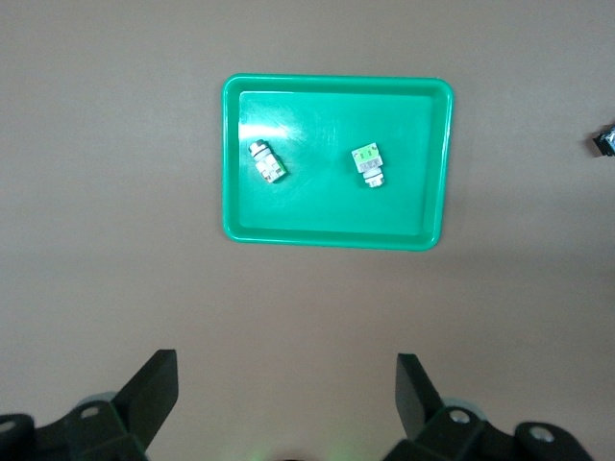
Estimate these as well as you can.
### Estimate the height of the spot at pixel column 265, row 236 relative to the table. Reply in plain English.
Its height is 1.7 centimetres.

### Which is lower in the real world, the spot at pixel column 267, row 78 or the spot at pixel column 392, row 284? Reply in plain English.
It's the spot at pixel column 392, row 284.

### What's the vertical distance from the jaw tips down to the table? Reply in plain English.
The tips are 44.7 centimetres up.

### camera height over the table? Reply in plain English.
It's 59.4 centimetres up.

